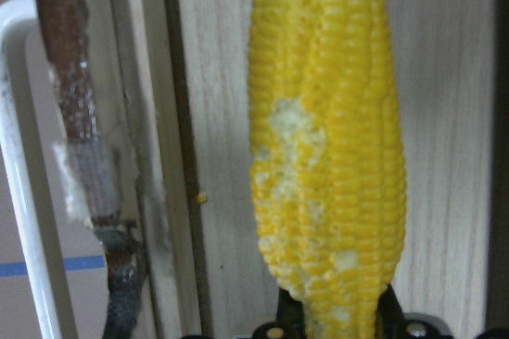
Measured sideways from the fingers, the position of the white handle is 106 millimeters left.
In the gripper's camera frame, the direction toward the white handle is up.
